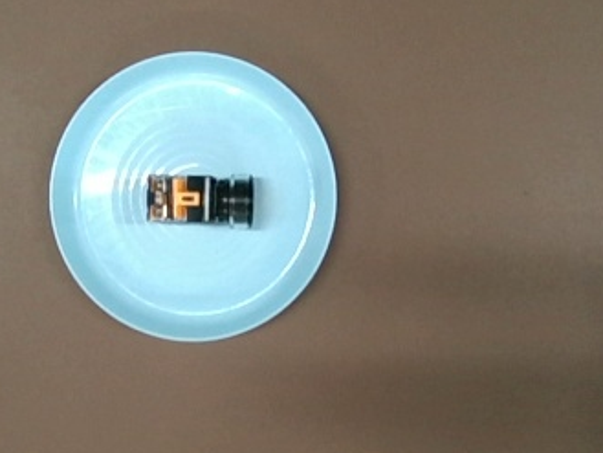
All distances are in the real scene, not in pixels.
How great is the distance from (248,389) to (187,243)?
107mm

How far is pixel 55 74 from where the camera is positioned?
469 mm

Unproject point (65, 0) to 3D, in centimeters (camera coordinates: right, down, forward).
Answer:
(-15.7, -14.9, 46.8)

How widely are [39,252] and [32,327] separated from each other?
0.052m

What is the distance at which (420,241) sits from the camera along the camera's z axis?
18.84 inches

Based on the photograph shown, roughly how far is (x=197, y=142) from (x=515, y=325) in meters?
0.245

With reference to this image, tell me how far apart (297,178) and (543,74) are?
0.572 feet

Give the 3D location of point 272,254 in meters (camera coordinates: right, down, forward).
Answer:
(-0.020, 0.018, 0.469)

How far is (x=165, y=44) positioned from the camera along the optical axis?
47.1cm

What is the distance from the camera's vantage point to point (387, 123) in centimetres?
47.7

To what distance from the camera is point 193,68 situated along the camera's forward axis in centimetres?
46.1

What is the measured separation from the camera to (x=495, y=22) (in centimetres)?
47.9

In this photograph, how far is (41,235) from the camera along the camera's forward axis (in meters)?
0.469

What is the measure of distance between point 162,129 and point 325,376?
198mm

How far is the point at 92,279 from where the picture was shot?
1.501ft

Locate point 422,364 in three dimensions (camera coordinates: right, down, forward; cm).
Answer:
(8.1, 9.3, 47.9)

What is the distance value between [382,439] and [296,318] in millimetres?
101

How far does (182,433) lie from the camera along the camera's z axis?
0.474 metres
